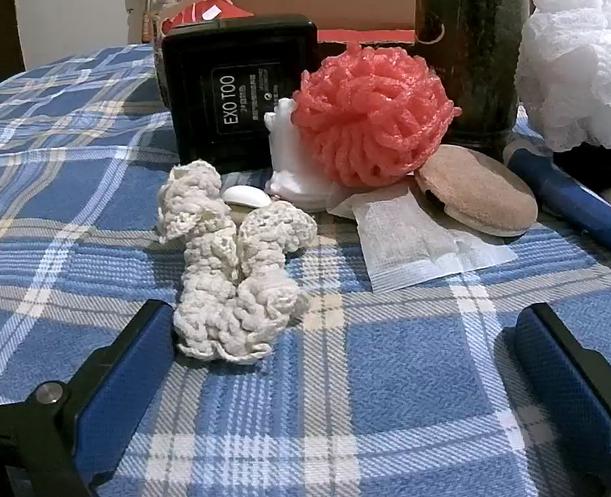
### How far is the spot at (175, 232) from me, looking through this camera? Answer in a sentence.
The spot at (175, 232) is at a depth of 119 millimetres.

### How much distance separates the camera from the spot at (25, 262)? Answer in a sentence.
The picture puts the spot at (25, 262) at a depth of 138 millimetres.

### Which is farther from the spot the photo was taken from, the spot at (181, 263) or the spot at (126, 24)? Answer in a sentence.
Of the pair the spot at (181, 263) and the spot at (126, 24), the one farther out is the spot at (126, 24).

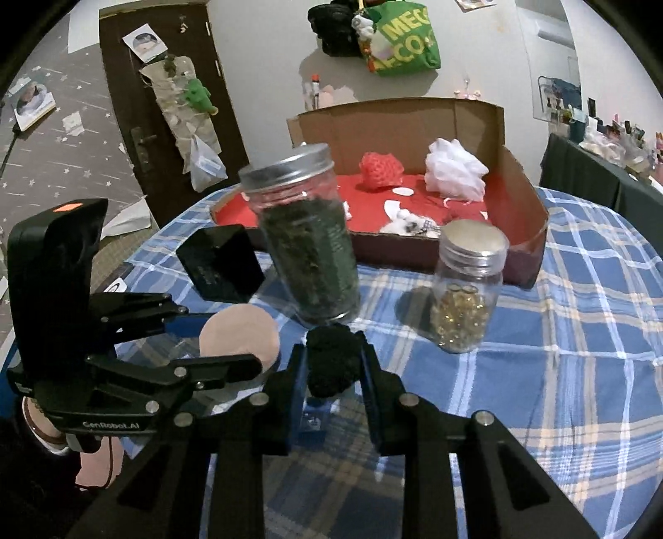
### How far is the spot at (168, 257) from me, looking through this camera? Answer in a sentence.
The spot at (168, 257) is at a depth of 368 millimetres.

### How much distance separates the camera from the spot at (436, 324)? Answer in a sentence.
The picture puts the spot at (436, 324) at a depth of 160 millimetres.

### Which is farther from the spot the photo was taken from, the spot at (318, 482) or the spot at (160, 406)? Answer in a sentence.
Of the pair the spot at (318, 482) and the spot at (160, 406), the one farther out is the spot at (318, 482).

